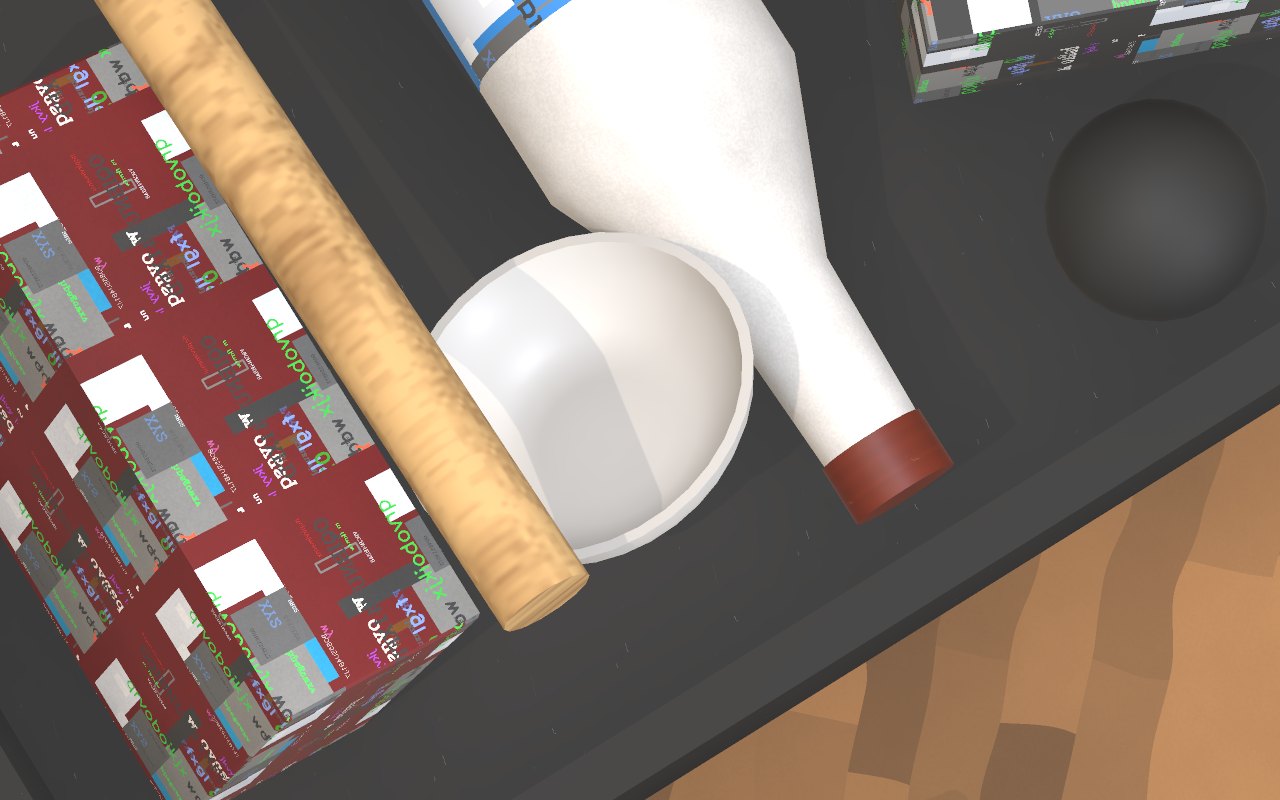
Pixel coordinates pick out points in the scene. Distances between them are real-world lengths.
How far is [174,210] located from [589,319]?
0.119 m

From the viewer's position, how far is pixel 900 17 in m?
1.316

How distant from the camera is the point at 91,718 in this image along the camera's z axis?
1.299 metres

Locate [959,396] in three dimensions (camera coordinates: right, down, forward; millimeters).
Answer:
(86, -1, 1313)

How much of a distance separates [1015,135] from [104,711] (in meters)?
0.292

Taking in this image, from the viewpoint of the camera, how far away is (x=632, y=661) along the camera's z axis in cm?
130.2

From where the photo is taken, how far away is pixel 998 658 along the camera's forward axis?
130.5cm

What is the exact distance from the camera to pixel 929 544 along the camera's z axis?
1.234m

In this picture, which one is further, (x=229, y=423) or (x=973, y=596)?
(x=973, y=596)

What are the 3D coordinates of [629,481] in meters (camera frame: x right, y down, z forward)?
(-0.003, 0.021, 1.258)

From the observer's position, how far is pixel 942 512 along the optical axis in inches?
51.49

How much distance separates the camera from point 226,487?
1.208 metres

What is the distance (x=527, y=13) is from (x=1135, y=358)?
7.66 inches

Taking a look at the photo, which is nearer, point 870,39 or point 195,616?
point 195,616

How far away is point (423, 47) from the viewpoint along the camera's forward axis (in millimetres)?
1327

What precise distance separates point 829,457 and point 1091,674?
0.101m

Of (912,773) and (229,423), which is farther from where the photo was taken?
(912,773)

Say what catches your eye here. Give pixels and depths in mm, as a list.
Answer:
- bowl [607, 380]: 1275 mm
